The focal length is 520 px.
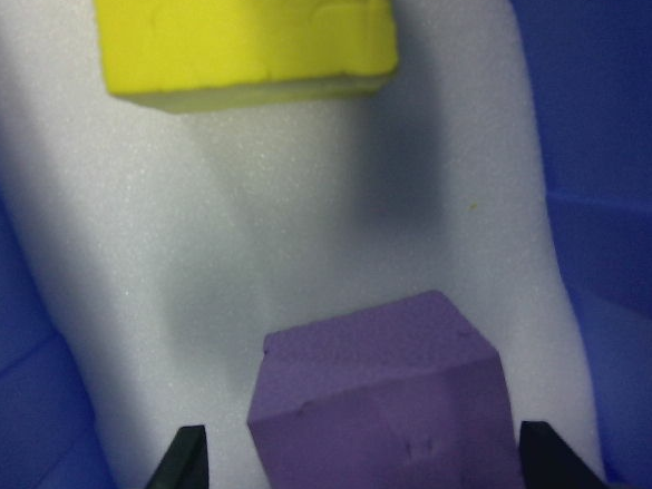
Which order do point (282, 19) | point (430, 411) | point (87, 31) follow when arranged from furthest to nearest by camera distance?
point (87, 31) > point (430, 411) > point (282, 19)

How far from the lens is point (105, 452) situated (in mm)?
177

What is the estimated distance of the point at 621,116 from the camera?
126 mm

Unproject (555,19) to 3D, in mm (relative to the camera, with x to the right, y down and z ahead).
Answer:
(62, -61, 141)

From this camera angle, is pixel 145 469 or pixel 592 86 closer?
pixel 592 86

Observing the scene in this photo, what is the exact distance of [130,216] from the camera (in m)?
0.164

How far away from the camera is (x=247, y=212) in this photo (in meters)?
0.165

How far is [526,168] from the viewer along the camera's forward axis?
0.544 feet

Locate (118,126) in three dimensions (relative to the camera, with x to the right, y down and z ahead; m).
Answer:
(-0.064, -0.037, 0.160)

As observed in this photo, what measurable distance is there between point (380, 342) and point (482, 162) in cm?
6.6

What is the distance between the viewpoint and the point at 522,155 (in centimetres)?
16.5

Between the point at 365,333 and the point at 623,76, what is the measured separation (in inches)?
3.73

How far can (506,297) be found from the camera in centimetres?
17.1

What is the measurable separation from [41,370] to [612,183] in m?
0.173

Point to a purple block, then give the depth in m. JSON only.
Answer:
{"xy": [383, 407], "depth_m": 0.128}

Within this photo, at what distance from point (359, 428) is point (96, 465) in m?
0.100

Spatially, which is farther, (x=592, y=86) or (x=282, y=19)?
(x=592, y=86)

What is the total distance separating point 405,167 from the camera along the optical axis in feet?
0.539
